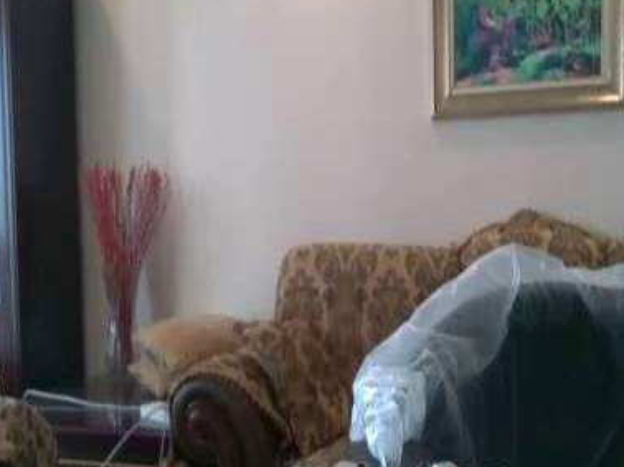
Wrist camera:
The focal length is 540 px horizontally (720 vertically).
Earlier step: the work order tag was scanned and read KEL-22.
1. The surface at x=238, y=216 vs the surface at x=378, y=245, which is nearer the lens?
Looking at the surface at x=238, y=216 and the surface at x=378, y=245, what sits nearer the lens is the surface at x=378, y=245.
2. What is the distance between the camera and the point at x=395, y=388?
From the look of it, the point at x=395, y=388 is 21 cm from the camera.
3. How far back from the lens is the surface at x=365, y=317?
In camera coordinates, the surface at x=365, y=317 has a depth of 208 cm.
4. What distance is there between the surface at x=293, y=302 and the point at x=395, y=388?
The surface at x=293, y=302 and the point at x=395, y=388 sit about 197 cm from each other.
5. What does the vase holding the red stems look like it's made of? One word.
Glass
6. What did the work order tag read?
It read KEL-22.
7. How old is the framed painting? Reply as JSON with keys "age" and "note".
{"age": null, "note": "can't tell the age from the photo"}
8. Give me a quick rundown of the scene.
It's a room with a brown patterned sofa against a pale wall, with a gold-framed painting hung above it. A vase of red stems stands at the left, near a tan cushion. A dark object partly covered by sheer white material is in front of the sofa on the right.
